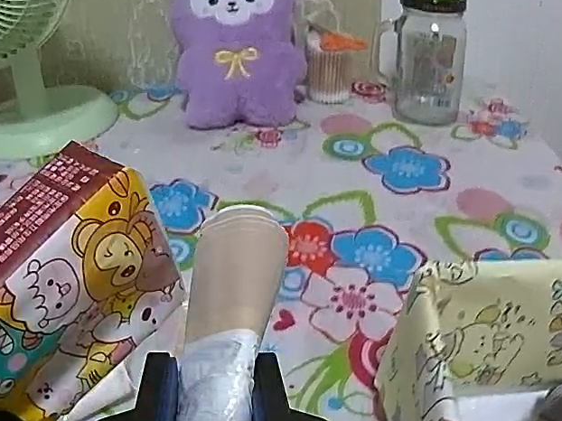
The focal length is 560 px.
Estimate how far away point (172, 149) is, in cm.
56.2
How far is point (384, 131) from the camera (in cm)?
56.0
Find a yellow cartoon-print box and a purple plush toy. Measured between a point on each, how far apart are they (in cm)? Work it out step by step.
Yellow cartoon-print box: pixel (69, 275), depth ~ 11.2 cm
Purple plush toy: pixel (239, 67), depth ~ 55.8 cm
Gap across the image ~ 18.9 cm
Depth gap = 55.8 - 11.2 = 44.6 cm
Straight-line distance = sqrt(gap across the image**2 + depth gap**2) = sqrt(18.9**2 + 44.6**2) = 48.4 cm
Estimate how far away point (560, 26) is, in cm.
61.2
